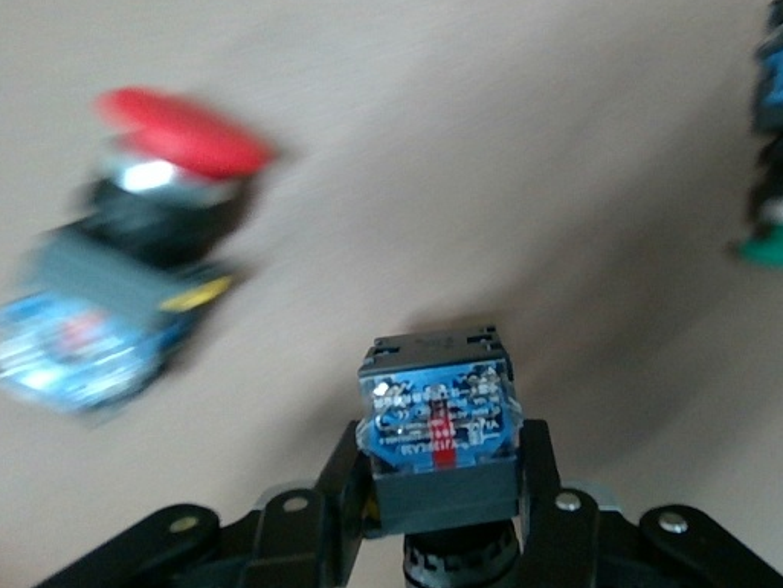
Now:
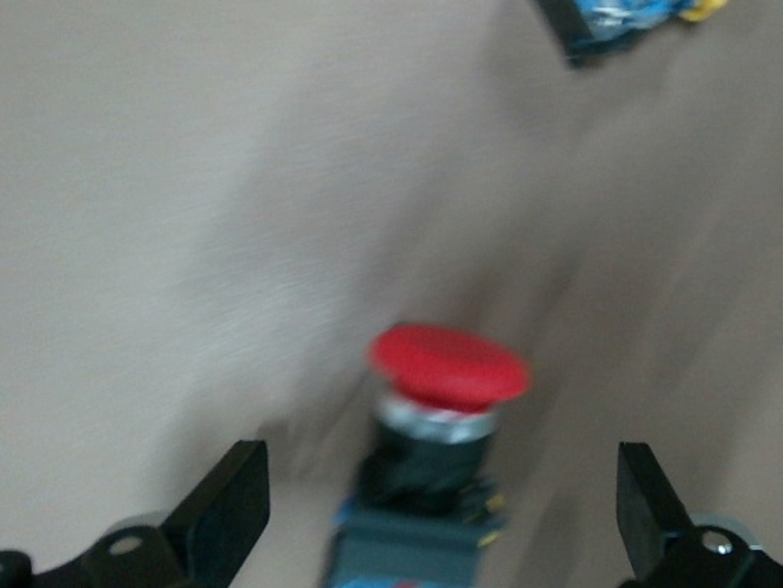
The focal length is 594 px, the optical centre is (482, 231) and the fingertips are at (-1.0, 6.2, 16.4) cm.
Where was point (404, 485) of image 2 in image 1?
[111, 222]
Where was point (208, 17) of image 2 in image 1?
out of view
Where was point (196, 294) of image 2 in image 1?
out of view
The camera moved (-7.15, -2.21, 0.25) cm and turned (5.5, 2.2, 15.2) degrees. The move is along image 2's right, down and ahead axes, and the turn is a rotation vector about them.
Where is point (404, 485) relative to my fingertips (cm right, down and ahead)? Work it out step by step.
In image 1: (111, 222)
Lens distortion: small
Corrected for the turn = (111, 222) rotated by (-5.5, -2.2, -15.2) degrees = (93, 383)
Parallax in x = 93 − 404 = -311 px
Pixels from centre = 93 − 482 = -389 px
Depth = (focal length × move right − pixels from centre × move ahead) ÷ parallax = (594 × (-7.15) − (-389) × 0.25) ÷ (-311) = (-4247.1 − (-97.25)) ÷ (-311) = -4149.85 ÷ (-311) = 13.3 cm
Right of the camera = (x − centre x) × depth ÷ focal length = (404 − 482) × 13.3 ÷ 594 = -1.7 cm
Down from the camera = (y − centre y) × depth ÷ focal length = (485 − 231) × 13.3 ÷ 594 = 5.7 cm
Offset = (right, down, depth) − fingertips = (-1.7, 5.7, 13.3) − (-1.0, 6.2, 16.4) = (-0.7, -0.5, -3.1) cm
Between the fingers? maybe
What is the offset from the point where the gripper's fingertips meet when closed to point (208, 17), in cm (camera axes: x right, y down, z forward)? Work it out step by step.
In image 1: out of view, so can't triangulate
Depth ≈ 15.1 cm
Right of the camera = (x − centre x) × depth ÷ focal length = (208 − 482) × 15.1 ÷ 594 = -7.0 cm
Down from the camera = (y − centre y) × depth ÷ focal length = (17 − 231) × 15.1 ÷ 594 = -5.4 cm
Offset = (right, down, depth) − fingertips = (-7.0, -5.4, 15.1) − (-1.0, 6.2, 16.4) = (-6.0, -11.6, -1.3) cm
Between the fingers? no
